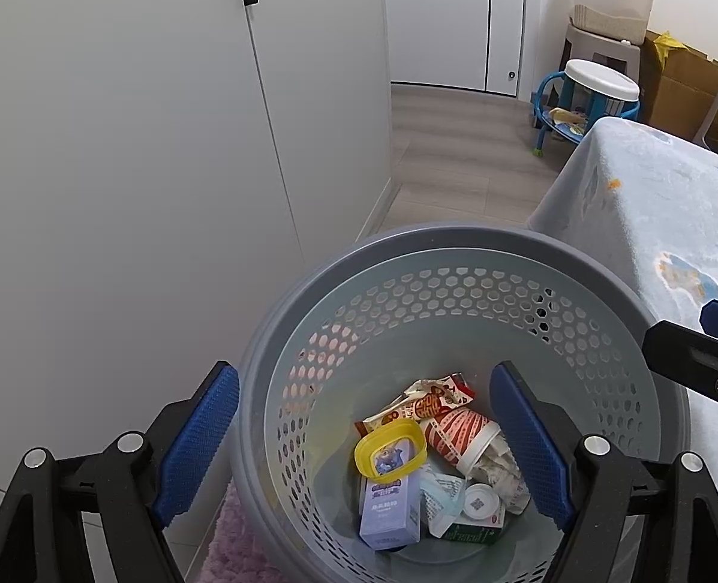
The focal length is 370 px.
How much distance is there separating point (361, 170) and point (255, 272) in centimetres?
41.5

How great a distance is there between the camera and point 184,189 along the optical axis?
1.099ft

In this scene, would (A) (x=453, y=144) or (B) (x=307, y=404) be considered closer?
(B) (x=307, y=404)

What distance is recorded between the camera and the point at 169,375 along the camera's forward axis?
0.369 m

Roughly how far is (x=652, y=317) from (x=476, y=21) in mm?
1717

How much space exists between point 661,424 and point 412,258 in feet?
0.686

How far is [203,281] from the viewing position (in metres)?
0.399

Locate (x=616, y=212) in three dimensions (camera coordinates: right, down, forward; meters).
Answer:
(0.257, -0.077, 0.298)

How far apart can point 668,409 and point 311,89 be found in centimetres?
58.3

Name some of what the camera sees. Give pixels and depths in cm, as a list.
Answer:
- grey basket (459, 254): 27.0 cm

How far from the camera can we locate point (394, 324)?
0.310m

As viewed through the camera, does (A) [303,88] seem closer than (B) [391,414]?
No

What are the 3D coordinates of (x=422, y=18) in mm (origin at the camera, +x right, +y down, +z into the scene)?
(298, -1290, 1378)

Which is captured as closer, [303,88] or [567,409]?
[567,409]

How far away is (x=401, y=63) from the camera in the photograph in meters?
1.607

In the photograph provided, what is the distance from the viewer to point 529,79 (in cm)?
141.6

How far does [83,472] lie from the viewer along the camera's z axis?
6.0 cm

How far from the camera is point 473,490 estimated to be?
33.2 cm
